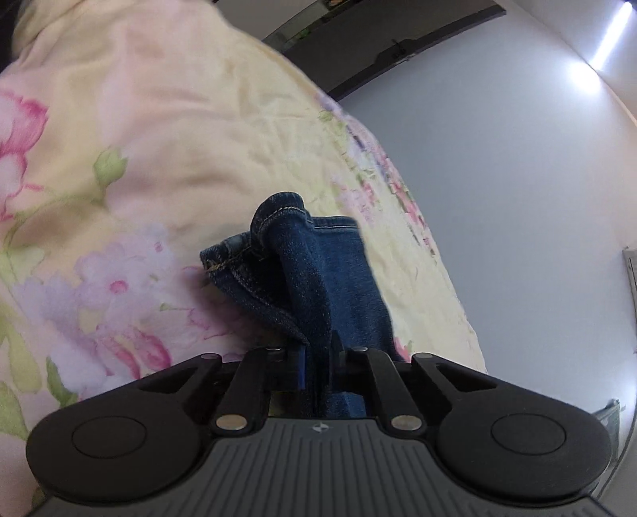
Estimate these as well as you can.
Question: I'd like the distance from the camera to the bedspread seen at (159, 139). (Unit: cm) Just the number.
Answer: 14.4

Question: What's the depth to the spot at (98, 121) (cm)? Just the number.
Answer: 10.4

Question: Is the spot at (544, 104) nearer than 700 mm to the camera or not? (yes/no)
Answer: no

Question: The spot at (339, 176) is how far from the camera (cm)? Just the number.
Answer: 37.7

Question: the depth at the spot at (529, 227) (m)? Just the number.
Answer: 1.639

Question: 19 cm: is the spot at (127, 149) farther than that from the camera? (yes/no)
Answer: no

